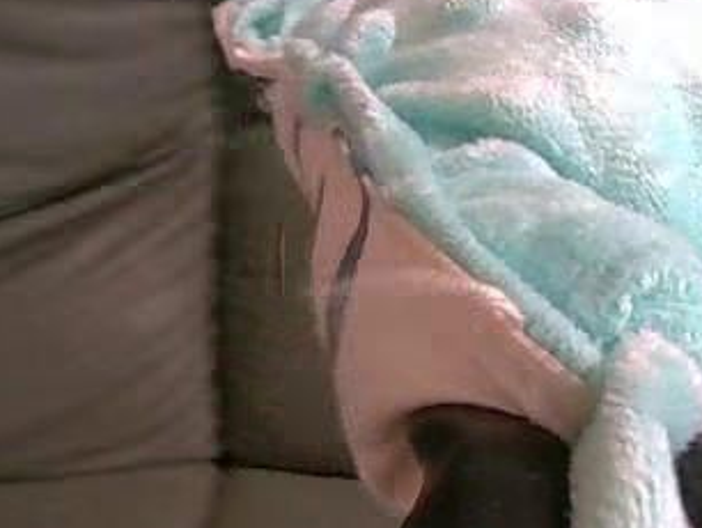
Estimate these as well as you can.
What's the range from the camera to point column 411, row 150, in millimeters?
about 119 mm

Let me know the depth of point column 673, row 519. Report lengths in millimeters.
about 61 mm

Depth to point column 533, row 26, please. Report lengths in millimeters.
about 135 mm

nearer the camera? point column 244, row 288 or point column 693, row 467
point column 693, row 467

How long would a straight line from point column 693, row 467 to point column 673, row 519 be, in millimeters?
about 8 mm

